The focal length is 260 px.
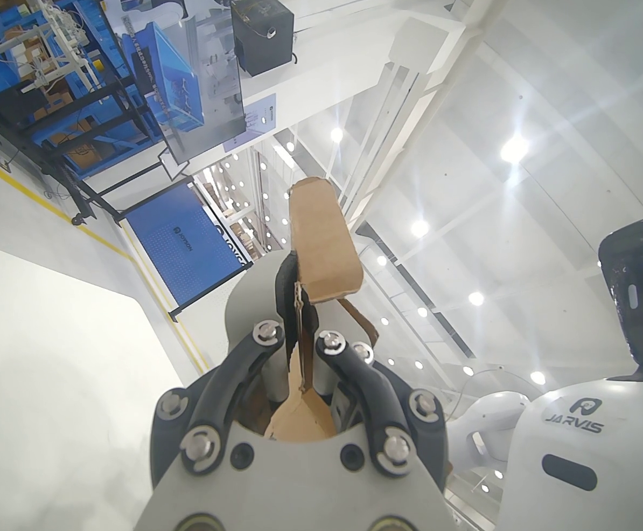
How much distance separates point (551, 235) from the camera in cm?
355.4

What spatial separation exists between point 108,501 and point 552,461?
0.520 metres

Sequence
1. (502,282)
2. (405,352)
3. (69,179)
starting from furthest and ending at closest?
(405,352) > (502,282) > (69,179)

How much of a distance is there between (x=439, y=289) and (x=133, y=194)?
214.93 inches

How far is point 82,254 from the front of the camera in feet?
5.961

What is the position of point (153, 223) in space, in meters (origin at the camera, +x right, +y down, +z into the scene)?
(-2.250, -0.561, 3.256)

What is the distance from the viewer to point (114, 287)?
2.025m

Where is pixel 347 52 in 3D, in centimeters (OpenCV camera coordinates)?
(33.8, -277.6, 336.9)

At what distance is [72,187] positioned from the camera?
188.6 cm

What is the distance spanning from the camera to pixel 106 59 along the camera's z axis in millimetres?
2202

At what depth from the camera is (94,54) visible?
2205mm

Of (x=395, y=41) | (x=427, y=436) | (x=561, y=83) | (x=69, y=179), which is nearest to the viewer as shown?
(x=427, y=436)

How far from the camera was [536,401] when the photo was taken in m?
0.373

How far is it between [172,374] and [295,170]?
5.690 meters

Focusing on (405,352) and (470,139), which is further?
(405,352)

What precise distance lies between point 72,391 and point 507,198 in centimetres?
471.3

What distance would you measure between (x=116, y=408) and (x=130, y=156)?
3.258m

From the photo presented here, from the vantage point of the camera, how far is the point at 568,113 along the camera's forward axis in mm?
2936

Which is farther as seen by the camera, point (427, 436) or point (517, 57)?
point (517, 57)

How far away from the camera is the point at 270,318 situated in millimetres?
98

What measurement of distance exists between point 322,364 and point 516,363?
5.875 metres

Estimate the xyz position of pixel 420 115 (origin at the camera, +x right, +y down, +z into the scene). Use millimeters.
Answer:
(1504, -2279, 4038)
